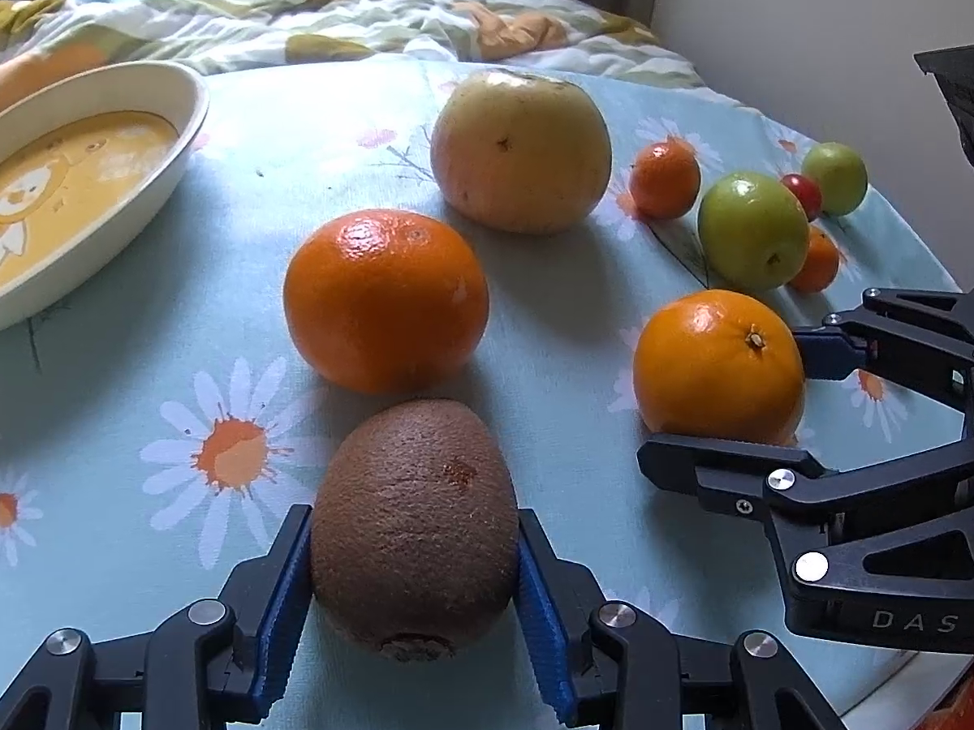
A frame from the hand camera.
In the camera's frame, what displacement brings the brown kiwi at pixel x=415, y=512 to where the cream bowl at pixel x=157, y=87 is? Give left/right, up/down and forward/back.
a. left by 14 cm, up by 19 cm, forward by 11 cm
b. right by 14 cm, up by 19 cm, forward by 11 cm
c. right by 14 cm, down by 19 cm, forward by 11 cm
d. left by 14 cm, down by 19 cm, forward by 11 cm
a
If the robot picked up the light blue daisy cloth at pixel x=85, y=464 and carried it over to the cream bowl at pixel x=157, y=87, would it move up or down in the image?
a. down
b. up
b
Tell me whether the apple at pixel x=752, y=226 is left or right of the light blue daisy cloth at pixel x=85, y=464 in the image.
a. left
b. right
b
Direction in the image for moving the apple to the brown kiwi? Select up or down.
a. down
b. up
a
